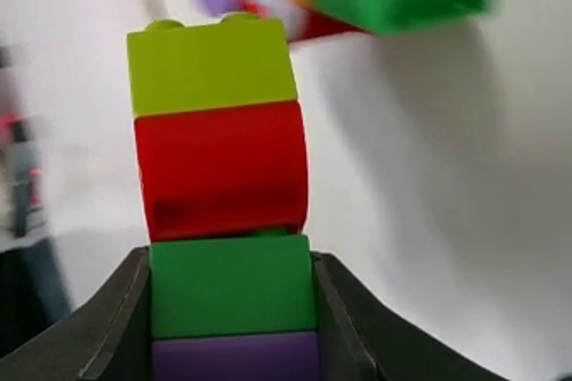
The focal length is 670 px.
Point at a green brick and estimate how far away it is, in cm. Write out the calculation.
Pixel: (244, 285)
Opposite edges: (153, 291), (312, 281)
Apparent size = sqrt((312 - 153)^2 + (291 - 281)^2) = 159 px
Actual size ≈ 3.0 cm
Depth = focal length * actual size / apparent size = 670 * 3.0 / 159 = 12.6 cm
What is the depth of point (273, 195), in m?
0.127
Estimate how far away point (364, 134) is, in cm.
20.5
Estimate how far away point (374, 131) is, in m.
0.200
